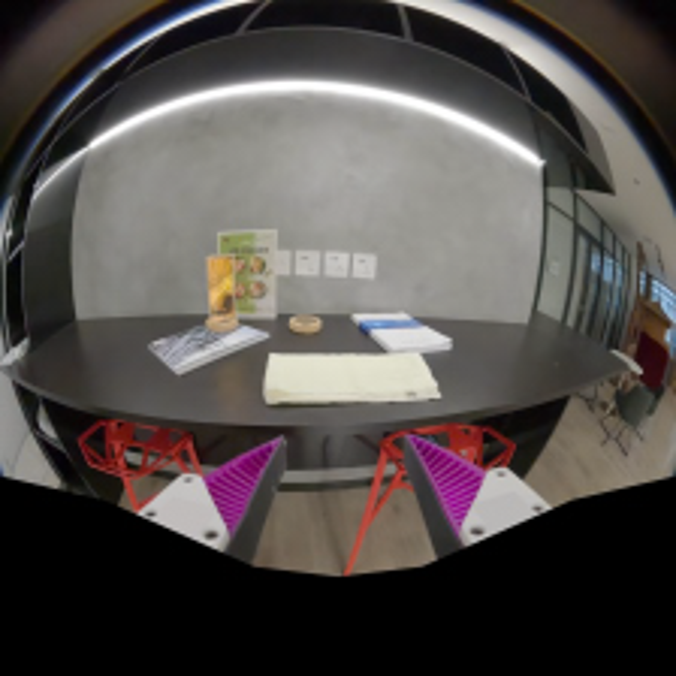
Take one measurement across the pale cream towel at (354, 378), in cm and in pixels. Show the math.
Physical size ≈ 34.9 cm
Opposite edges: (267, 378), (433, 378)
Size in pixels = 433 − 267 = 166 px
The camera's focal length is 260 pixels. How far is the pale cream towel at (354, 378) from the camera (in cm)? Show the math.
Depth = focal length × physical size ÷ size in pixels = 260 × 34.9 ÷ 166 = 54.7 cm
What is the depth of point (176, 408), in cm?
40.6
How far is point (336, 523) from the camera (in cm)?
111.6
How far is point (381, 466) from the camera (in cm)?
76.8
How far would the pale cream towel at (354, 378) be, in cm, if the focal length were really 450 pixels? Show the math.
Depth = focal length × physical size ÷ size in pixels = 450 × 34.9 ÷ 166 = 94.6 cm
